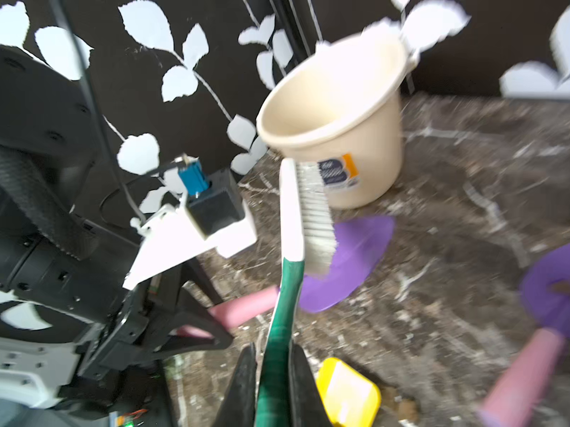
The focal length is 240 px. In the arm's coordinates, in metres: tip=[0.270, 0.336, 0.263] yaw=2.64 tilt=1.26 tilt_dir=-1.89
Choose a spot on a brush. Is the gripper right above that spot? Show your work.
Brush: pixel (309, 241)
Going straight down, the gripper lands at: (270, 355)
Gap right in the picture ≈ 0.020 m
Gap up in the picture ≈ 0.050 m
Picture right, in the arm's axes = (cos(yaw), sin(yaw)) = (cos(2.64), sin(2.64)) = (-0.877, 0.481)
Picture up, in the arm's axes = (-sin(yaw), cos(yaw)) = (-0.481, -0.877)
Move = gap right × picture right + gap up × picture up = 0.020 × (-0.877, 0.481) + 0.050 × (-0.481, -0.877) = (-0.042, -0.034) m
Target = tip + move = (0.270, 0.336) + (-0.042, -0.034) = (0.228, 0.302) m
Length of the move = √((-0.042)² + (-0.034)²) = 0.054 m
Lined up (within 0.02 m)? 0.054 ≥ 0.02, so no
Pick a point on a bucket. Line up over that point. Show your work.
Bucket: pixel (356, 123)
Going straight down, the gripper lands at: (270, 355)
Gap right in the picture ≈ 0.072 m
Gap up in the picture ≈ 0.231 m
Picture right, in the arm's axes = (cos(yaw), sin(yaw)) = (cos(2.64), sin(2.64)) = (-0.877, 0.481)
Picture up, in the arm's axes = (-sin(yaw), cos(yaw)) = (-0.481, -0.877)
Move = gap right × picture right + gap up × picture up = 0.072 × (-0.877, 0.481) + 0.231 × (-0.481, -0.877) = (-0.174, -0.168) m
Target = tip + move = (0.270, 0.336) + (-0.174, -0.168) = (0.096, 0.168) m
Length of the move = √((-0.174)² + (-0.168)²) = 0.242 m
Already lined up (within 0.02 m)? 0.242 ≥ 0.02, so no
